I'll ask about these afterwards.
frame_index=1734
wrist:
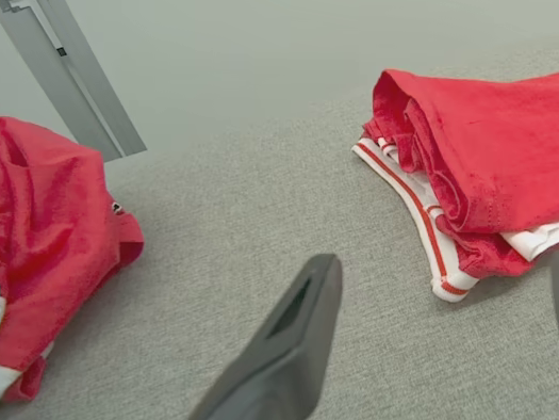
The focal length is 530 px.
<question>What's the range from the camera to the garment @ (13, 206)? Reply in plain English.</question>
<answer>Roughly 0.299 meters.</answer>
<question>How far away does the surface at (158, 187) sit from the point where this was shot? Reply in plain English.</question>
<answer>It's 0.410 meters away.</answer>
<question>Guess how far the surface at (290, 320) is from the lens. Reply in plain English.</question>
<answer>That's 0.092 meters.</answer>
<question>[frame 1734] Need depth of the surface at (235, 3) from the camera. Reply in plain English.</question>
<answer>Around 0.734 meters.</answer>
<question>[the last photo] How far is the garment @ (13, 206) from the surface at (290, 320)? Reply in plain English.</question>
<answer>About 0.245 meters.</answer>
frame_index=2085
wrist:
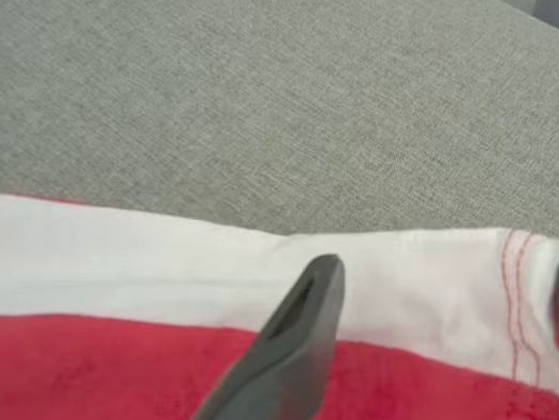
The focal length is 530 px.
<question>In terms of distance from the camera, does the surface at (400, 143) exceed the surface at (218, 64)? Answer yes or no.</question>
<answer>No.</answer>
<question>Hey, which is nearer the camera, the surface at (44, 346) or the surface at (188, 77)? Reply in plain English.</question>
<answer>That would be the surface at (44, 346).</answer>
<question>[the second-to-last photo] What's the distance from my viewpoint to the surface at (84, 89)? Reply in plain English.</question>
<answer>I'd say 0.788 meters.</answer>
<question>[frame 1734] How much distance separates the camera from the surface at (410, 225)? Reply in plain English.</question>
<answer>Around 0.278 meters.</answer>
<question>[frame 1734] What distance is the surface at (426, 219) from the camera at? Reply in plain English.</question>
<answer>Close to 0.270 meters.</answer>
